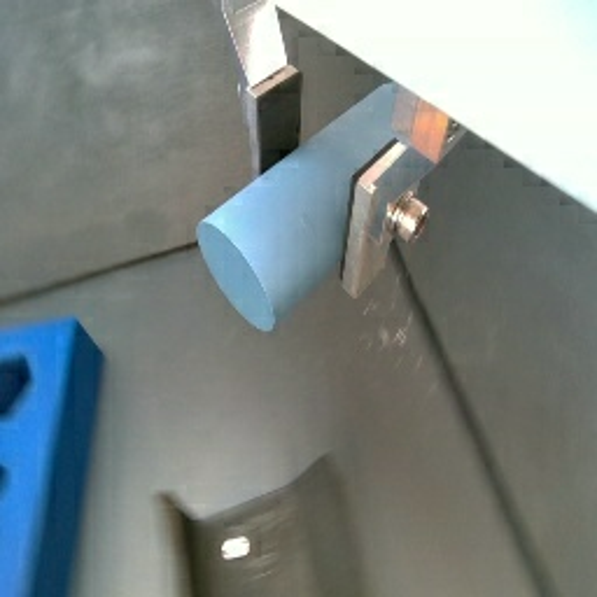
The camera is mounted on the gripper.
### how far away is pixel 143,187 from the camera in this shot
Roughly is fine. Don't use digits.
thirty-seven centimetres

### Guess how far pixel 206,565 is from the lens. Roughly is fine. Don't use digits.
twenty-five centimetres

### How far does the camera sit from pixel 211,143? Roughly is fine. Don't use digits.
thirty-seven centimetres

